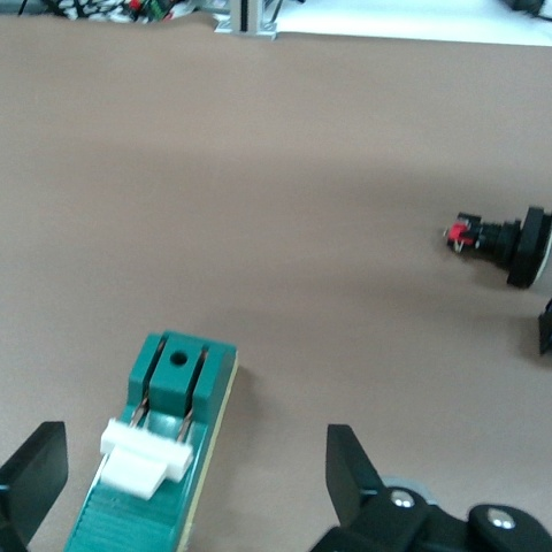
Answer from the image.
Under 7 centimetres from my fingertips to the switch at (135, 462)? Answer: Yep
